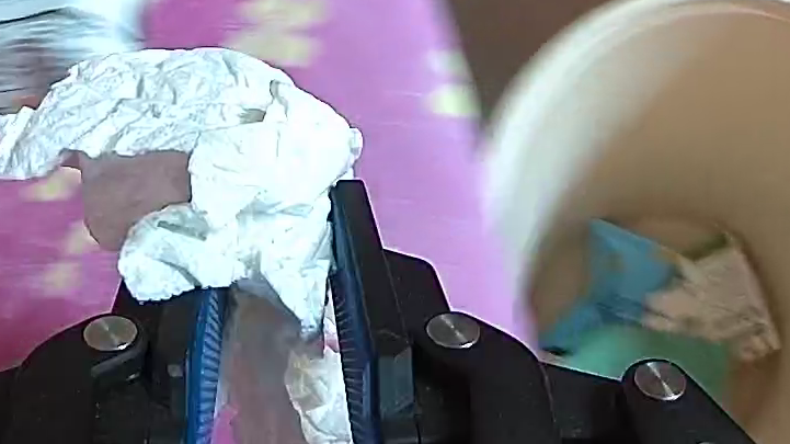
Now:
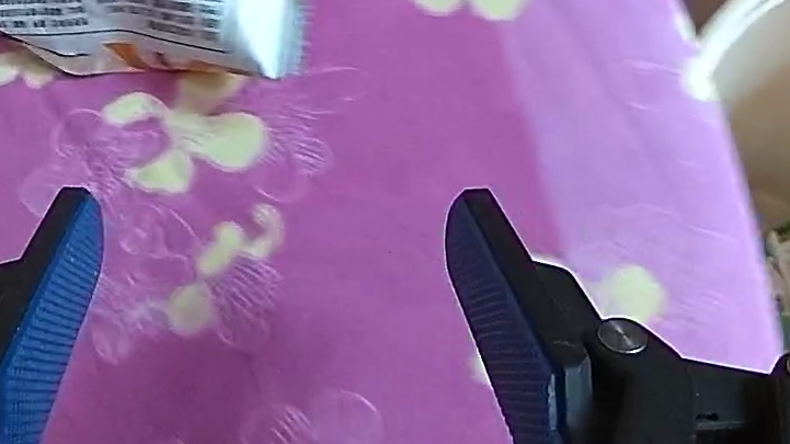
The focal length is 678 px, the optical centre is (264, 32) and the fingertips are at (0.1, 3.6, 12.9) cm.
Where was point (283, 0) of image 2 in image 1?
[130, 62]
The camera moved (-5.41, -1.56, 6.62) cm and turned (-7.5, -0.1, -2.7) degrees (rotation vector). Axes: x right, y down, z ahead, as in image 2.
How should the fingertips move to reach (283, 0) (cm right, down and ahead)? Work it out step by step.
Same point in image 1: (130, 62)
Lens distortion: small
Corrected for the turn = (130, 62) rotated by (7.5, 0.1, 2.7) degrees = (132, -33)
Parallax in x = 132 - 283 = -151 px
Pixels from centre = 132 - 264 = -132 px
Depth = (focal length · move right - pixels from centre · move ahead) / parallax = (678 · (-5.41) - (-132) · 6.62) / (-151) = (-3667.98 - (-873.84)) / (-151) = -2794.14 / (-151) = 18.5 cm
Right of the camera = (x - centre x) · depth / focal length = (283 - 264) · 18.5 / 678 = 0.5 cm
Down from the camera = (y - centre y) · depth / focal length = (0 - 32) · 18.5 / 678 = -0.9 cm
Offset = (right, down, depth) - fingertips = (0.5, -0.9, 18.5) - (0.1, 3.6, 12.9) = (0.4, -4.5, 5.6) cm
Between the fingers? no
